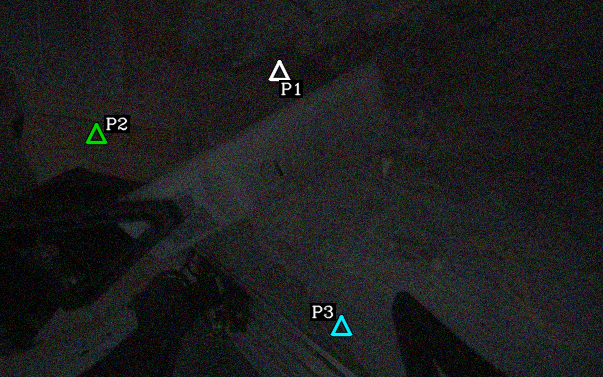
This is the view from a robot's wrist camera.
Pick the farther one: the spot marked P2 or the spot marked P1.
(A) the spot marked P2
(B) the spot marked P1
A
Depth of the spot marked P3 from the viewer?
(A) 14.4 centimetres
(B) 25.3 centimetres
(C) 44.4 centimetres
B
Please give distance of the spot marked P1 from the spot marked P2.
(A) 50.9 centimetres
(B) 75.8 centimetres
A
